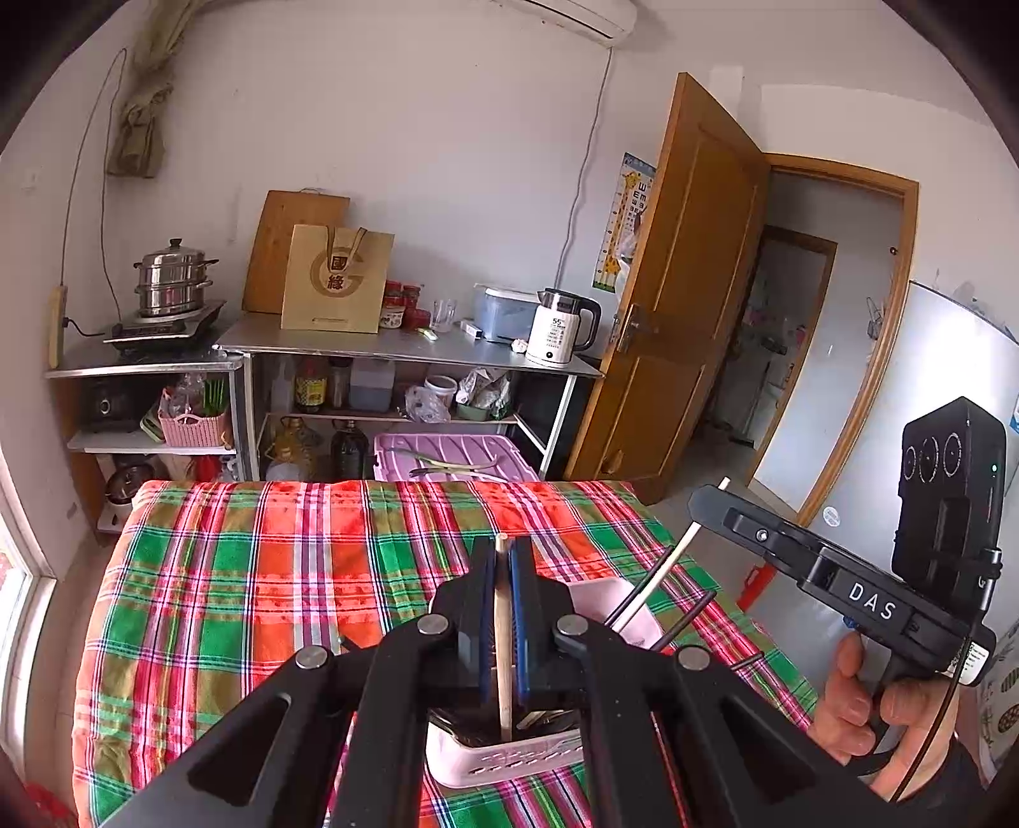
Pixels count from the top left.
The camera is 32.8 cm above the table.
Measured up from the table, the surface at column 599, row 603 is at 11.8 cm.
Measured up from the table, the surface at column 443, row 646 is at 25.5 cm.
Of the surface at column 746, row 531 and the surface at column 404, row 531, the surface at column 746, row 531 is higher.
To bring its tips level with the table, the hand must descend 23.8 cm.
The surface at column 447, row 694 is 25.4 cm above the table.
